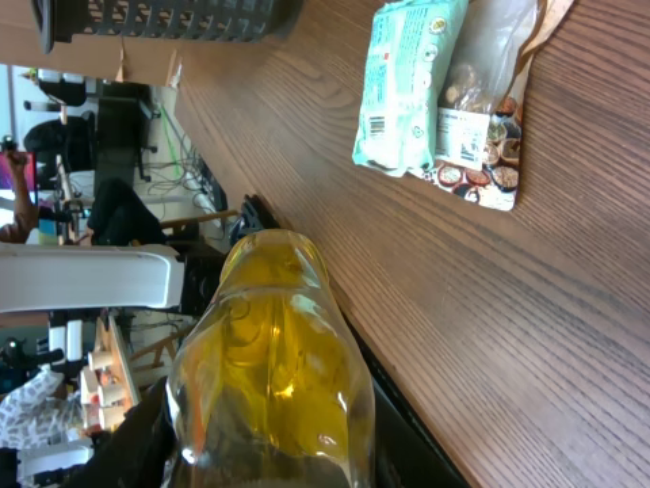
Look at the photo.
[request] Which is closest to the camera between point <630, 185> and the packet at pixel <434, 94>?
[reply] point <630, 185>
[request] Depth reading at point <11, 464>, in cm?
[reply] 130.3
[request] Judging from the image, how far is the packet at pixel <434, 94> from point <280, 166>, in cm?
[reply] 30.2
